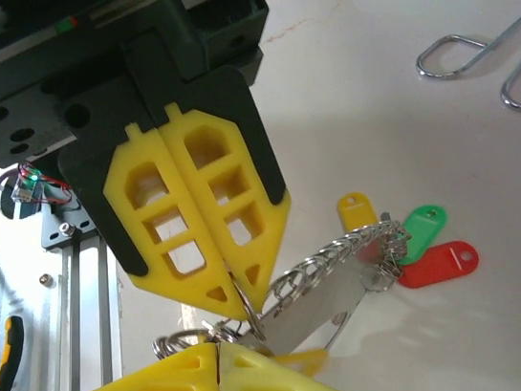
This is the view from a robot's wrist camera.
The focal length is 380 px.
**one word, left or right: which side of the yellow-tagged key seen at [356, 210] is the red tag on in the picture?**
Right.

**Would the red tag be too wide to fit between fingers spread 9.2 millimetres apart? Return a boolean.**
True

